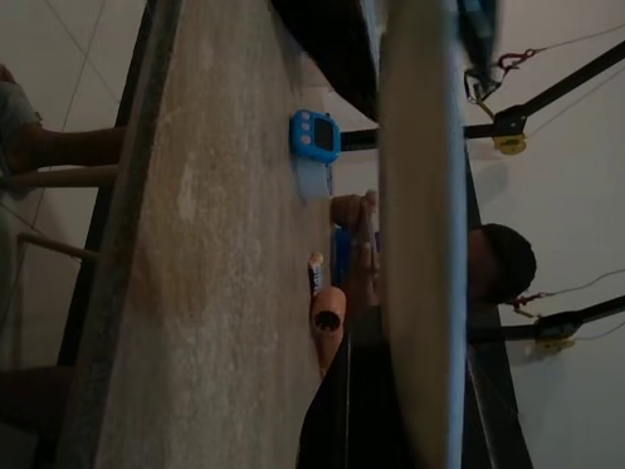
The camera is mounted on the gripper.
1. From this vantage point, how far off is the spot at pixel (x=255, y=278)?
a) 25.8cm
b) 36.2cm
b
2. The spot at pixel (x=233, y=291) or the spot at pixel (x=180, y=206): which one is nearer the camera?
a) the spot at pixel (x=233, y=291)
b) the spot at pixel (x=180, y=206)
b
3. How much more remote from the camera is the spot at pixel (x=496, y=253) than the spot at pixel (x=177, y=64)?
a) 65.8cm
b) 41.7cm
a
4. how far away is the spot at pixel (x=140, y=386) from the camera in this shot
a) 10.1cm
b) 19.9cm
b
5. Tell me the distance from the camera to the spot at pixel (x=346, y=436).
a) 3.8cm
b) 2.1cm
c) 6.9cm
c
